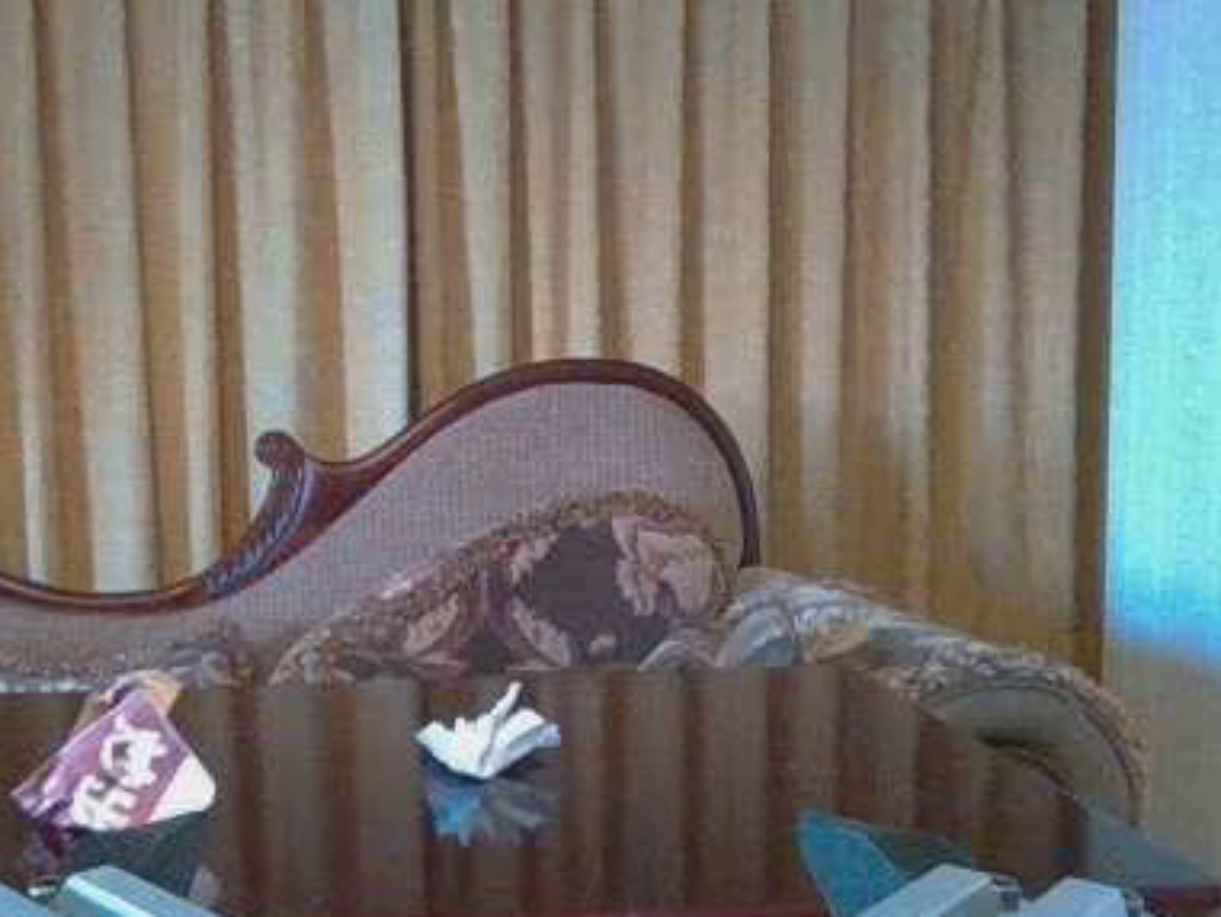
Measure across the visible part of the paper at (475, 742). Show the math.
Physical size ≈ 6.1 cm
Edge pixels: (441, 758), (537, 714)
Size in the image = √((537 - 441)² + (758 - 714)²) = 106 px
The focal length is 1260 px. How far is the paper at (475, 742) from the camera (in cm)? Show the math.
Depth = focal length × physical size / size in the image = 1260 × 6.1 / 106 = 72.5 cm
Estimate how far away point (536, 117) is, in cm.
264.1
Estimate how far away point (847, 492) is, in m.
2.756
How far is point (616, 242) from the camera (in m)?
2.682
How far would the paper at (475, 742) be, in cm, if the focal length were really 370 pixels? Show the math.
Depth = focal length × physical size / size in the image = 370 × 6.1 / 106 = 21.3 cm
